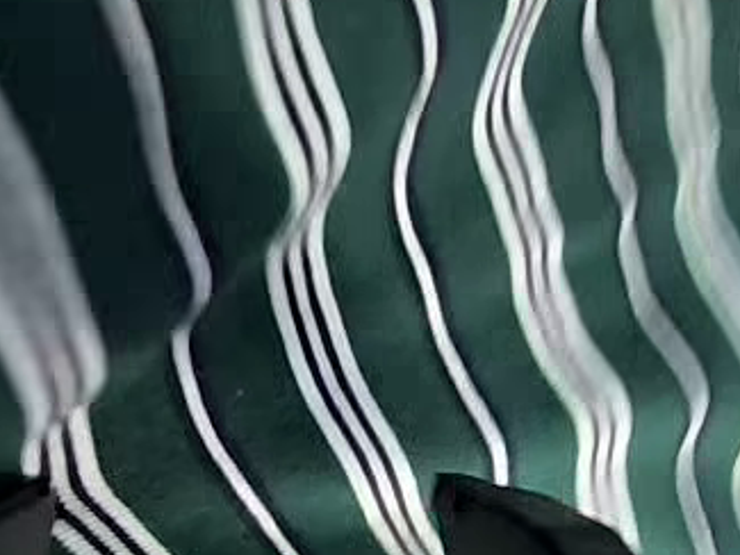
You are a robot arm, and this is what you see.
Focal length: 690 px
Compute the depth of pixel (74, 465) in camera coordinates. Give it in cm. Roughly is fine. Don't use digits.
Answer:
Nine centimetres.
What's the distance to the striped cloth at (456, 162) from the camera position, in cm? Roughly is fine. Don't use digits.
Answer:
Thirteen centimetres.
Distance from the striped cloth at (456, 162) to pixel (659, 183), in cm? Roughly is fine. Don't use digits.
Answer:
Six centimetres.
In this photo, does pixel (436, 126) lie less than 20 centimetres from the point the shot was taken from? Answer yes or no.
Answer:
Yes.
